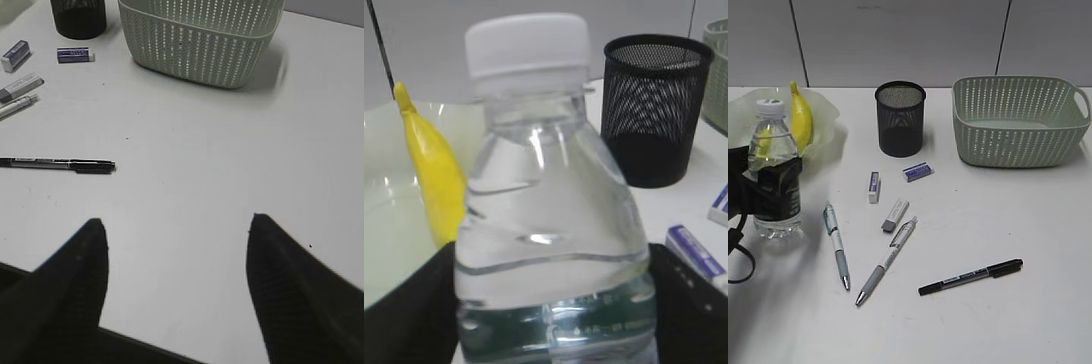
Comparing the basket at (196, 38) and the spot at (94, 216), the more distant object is the basket at (196, 38).
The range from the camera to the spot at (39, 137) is 17.1 inches.
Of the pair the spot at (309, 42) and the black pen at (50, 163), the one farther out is the spot at (309, 42).
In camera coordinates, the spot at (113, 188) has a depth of 15.8 inches.
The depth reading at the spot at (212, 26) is 22.6 inches.
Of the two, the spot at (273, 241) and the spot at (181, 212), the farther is the spot at (181, 212).
